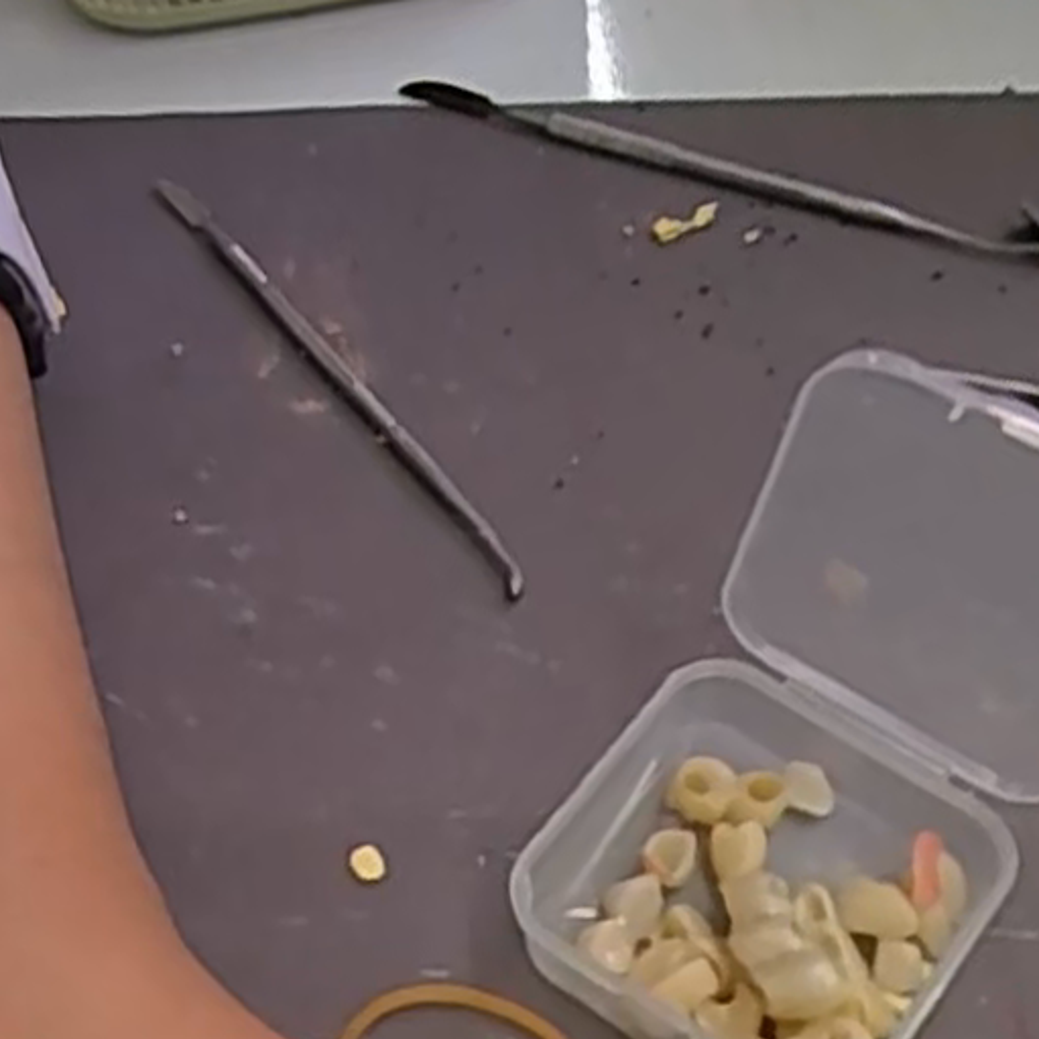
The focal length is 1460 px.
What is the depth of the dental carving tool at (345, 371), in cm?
29.9
